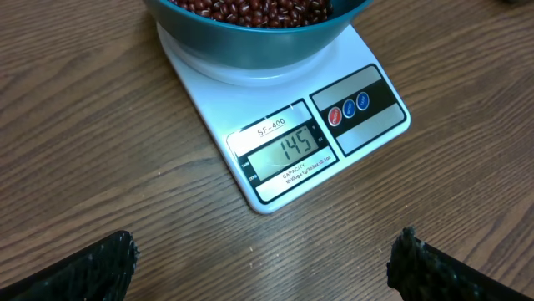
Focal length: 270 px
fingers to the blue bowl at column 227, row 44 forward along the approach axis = 8.1 cm.
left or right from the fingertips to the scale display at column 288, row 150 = Right.
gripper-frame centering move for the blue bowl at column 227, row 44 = Left: 2.1 cm; up: 6.0 cm.
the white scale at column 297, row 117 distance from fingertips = 12.8 cm.
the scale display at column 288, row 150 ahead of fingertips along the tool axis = 11.0 cm.
